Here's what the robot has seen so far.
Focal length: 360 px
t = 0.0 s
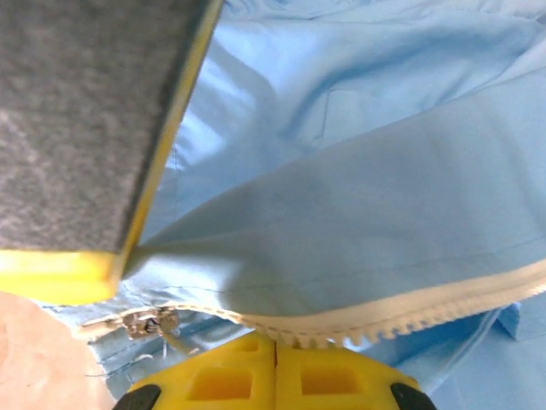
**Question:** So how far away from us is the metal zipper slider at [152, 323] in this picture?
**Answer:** 3.7 inches

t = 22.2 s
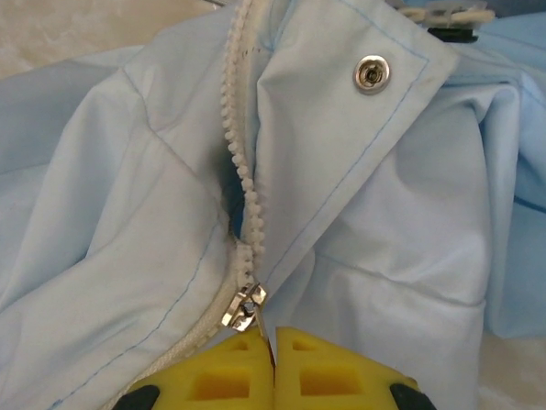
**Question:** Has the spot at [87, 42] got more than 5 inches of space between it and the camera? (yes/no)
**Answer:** yes

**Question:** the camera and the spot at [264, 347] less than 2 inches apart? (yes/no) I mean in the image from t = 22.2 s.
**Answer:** no

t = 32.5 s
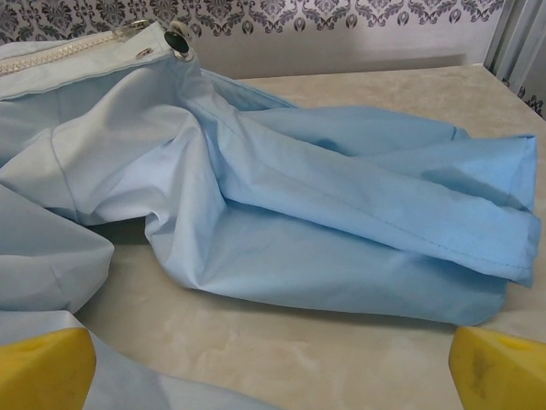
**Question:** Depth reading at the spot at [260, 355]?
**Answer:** 7.1 inches

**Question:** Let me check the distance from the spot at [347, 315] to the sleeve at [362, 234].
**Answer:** 1.8 inches

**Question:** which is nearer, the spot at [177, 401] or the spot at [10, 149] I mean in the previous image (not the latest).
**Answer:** the spot at [177, 401]

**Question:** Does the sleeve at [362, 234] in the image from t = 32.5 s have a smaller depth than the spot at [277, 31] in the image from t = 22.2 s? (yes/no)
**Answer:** no

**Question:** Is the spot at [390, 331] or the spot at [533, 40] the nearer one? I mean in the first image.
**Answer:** the spot at [390, 331]

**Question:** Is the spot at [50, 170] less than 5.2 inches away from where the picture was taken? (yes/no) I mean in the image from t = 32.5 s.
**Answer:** no

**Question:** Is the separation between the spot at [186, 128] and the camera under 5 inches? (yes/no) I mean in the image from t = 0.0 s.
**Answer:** no

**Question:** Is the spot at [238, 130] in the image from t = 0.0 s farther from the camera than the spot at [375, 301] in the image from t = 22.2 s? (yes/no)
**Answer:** yes

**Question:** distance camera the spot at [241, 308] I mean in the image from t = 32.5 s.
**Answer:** 7.8 inches

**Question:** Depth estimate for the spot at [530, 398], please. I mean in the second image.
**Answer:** 6.2 inches

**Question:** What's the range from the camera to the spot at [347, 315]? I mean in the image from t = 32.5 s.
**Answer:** 7.6 inches

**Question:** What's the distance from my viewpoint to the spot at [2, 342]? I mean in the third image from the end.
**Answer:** 6.3 inches

